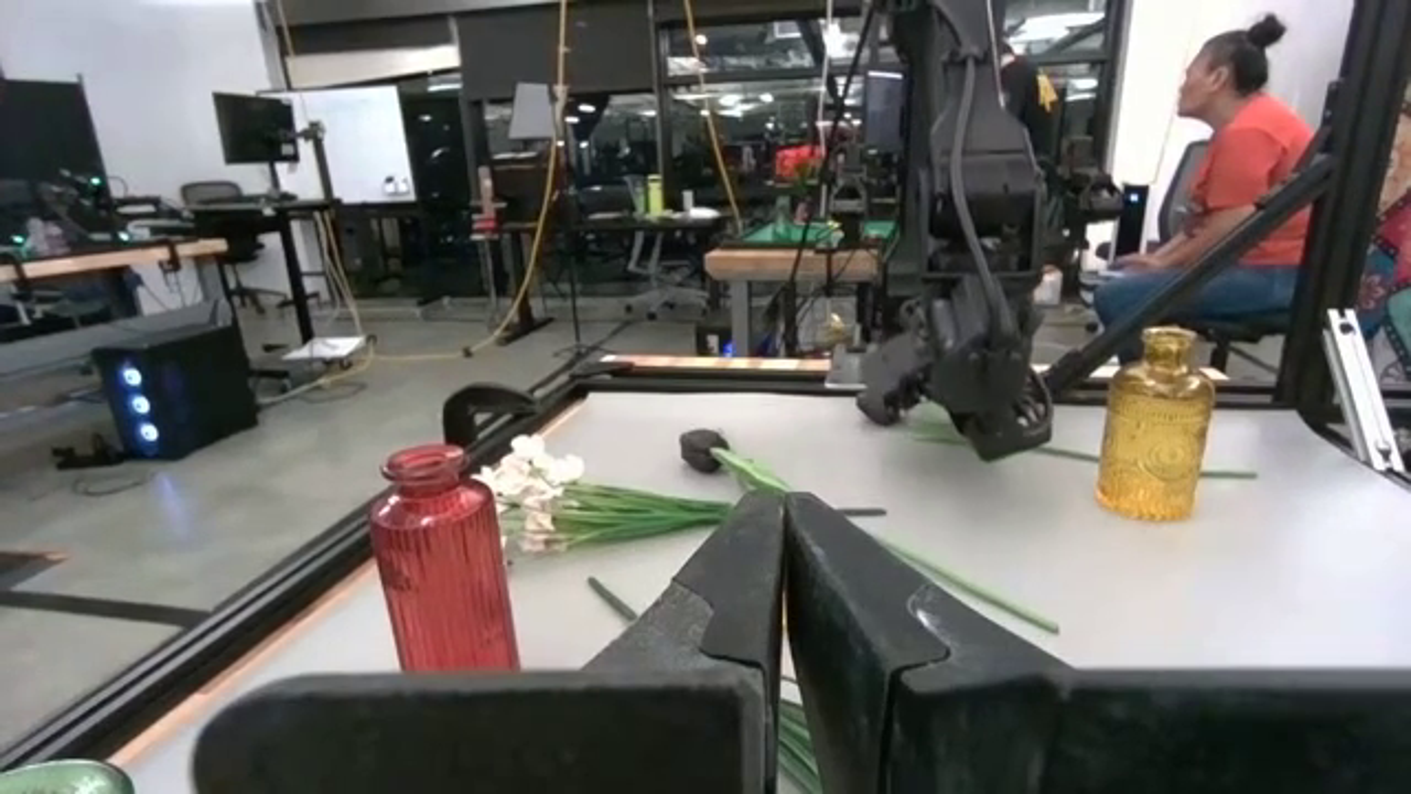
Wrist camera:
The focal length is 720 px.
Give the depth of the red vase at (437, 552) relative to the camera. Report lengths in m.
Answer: 0.290 m
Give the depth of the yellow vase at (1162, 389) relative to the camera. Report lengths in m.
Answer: 0.470 m
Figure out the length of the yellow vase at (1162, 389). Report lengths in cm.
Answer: 13.3 cm
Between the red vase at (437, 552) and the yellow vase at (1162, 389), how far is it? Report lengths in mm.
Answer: 453 mm
